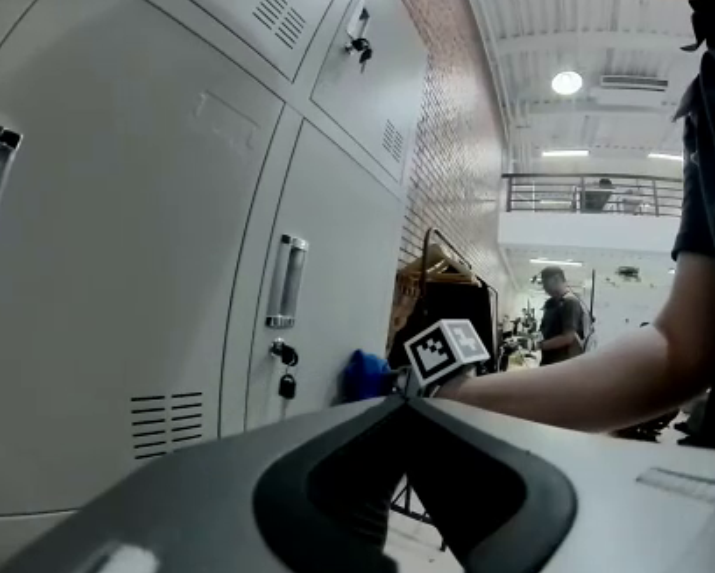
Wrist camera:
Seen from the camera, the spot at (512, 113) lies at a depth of 364.5 centimeters.
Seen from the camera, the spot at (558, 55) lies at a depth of 239.5 centimeters.
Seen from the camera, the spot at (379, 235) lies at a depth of 45.8 centimeters.
